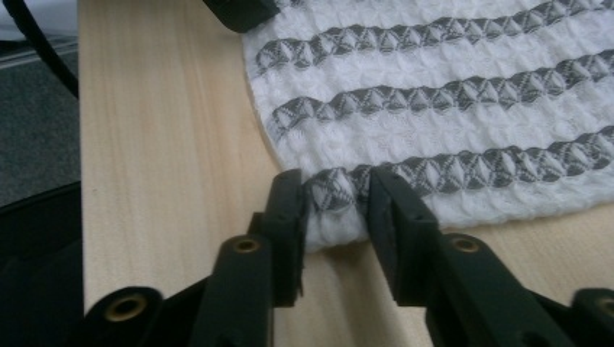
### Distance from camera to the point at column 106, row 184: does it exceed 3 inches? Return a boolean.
True

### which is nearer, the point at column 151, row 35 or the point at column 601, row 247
The point at column 601, row 247.

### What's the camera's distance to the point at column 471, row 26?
Approx. 5.9 inches.

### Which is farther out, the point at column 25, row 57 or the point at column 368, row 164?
The point at column 25, row 57.

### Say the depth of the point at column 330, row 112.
Approx. 5.1 inches.

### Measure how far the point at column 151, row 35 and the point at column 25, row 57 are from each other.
Approx. 44.4 inches.

